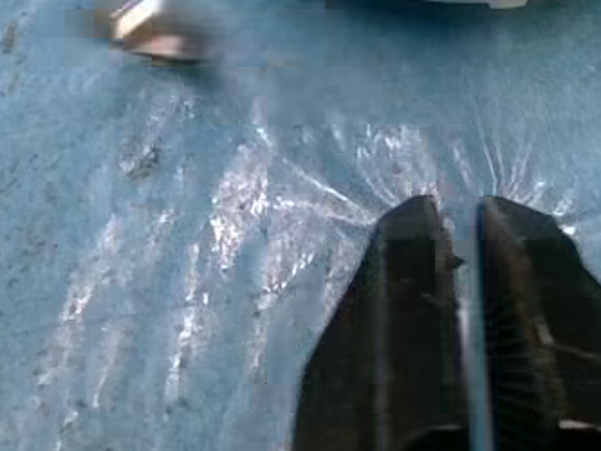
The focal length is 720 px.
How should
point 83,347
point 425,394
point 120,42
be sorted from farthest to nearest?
point 120,42 → point 83,347 → point 425,394

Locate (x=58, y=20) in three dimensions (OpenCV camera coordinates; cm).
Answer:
(-4.5, -3.8, 13.4)

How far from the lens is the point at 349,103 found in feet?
0.38

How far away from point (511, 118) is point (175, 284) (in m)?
0.06

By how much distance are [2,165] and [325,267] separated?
57 millimetres

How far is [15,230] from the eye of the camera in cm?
11.7

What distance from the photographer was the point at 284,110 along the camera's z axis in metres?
0.12

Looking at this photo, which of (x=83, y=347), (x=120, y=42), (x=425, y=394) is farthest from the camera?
(x=120, y=42)

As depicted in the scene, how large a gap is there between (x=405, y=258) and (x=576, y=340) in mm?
21

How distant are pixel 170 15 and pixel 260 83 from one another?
0.077 ft

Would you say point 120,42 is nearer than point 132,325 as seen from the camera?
No

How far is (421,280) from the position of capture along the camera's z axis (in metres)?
0.08

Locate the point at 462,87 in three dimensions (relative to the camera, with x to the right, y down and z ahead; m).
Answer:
(0.027, -0.022, 0.114)

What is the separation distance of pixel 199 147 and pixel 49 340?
0.04m

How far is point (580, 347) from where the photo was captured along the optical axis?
6.5 cm

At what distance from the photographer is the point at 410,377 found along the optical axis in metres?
0.06

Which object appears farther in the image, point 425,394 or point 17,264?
point 17,264

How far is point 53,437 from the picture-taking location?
0.340 feet

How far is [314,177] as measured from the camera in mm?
110

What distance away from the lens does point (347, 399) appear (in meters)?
0.07

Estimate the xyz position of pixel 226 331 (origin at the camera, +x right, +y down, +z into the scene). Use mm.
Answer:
(-10, 15, 107)

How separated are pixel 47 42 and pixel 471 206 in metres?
0.08
